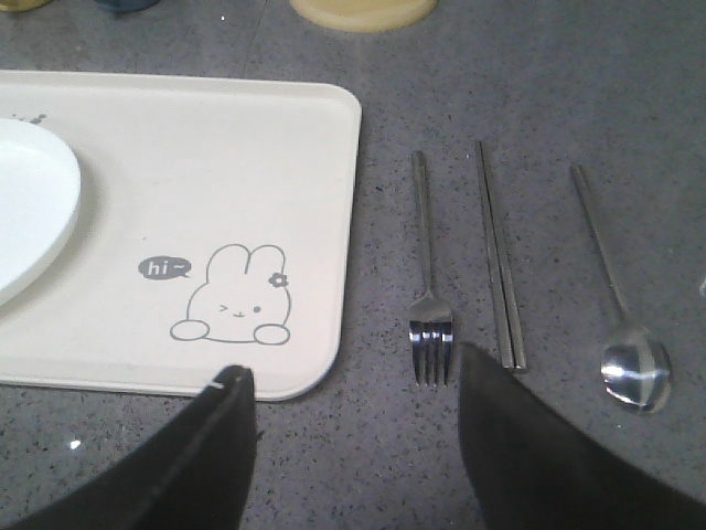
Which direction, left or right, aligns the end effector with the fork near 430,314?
right
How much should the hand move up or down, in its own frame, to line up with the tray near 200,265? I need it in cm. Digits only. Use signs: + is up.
-5.5
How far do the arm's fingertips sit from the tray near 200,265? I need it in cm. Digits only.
24.0
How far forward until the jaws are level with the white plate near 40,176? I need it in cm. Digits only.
27.7
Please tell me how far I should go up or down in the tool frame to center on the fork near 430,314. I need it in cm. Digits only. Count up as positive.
-7.1
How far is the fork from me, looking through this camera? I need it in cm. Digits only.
31.0
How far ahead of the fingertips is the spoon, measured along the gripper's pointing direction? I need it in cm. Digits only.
15.3
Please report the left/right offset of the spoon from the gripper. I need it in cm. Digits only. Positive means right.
14.7
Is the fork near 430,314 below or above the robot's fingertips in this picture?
above
